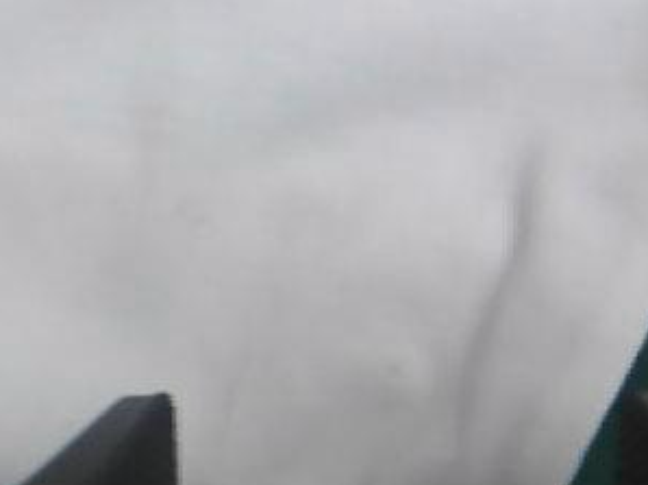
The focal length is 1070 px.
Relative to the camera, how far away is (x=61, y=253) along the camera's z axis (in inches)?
7.61

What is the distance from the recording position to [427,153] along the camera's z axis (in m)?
0.17

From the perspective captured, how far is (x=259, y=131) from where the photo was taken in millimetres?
178

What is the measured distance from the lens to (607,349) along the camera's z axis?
17.0cm

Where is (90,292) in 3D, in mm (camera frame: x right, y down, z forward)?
(-41, 9, 193)

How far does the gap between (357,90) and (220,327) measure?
0.158 ft

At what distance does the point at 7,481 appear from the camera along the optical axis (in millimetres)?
206

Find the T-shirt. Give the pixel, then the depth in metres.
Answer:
(225, 107), 0.179 metres

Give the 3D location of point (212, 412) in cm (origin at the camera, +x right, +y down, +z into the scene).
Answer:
(-2.0, 3.0, 19.2)

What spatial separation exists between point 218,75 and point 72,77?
1.04 inches

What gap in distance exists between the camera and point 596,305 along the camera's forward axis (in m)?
0.17

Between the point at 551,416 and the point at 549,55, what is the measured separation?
2.28 inches

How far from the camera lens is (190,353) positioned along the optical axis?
0.625 feet

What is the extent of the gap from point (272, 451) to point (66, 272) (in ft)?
0.16

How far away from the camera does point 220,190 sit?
18.2 cm
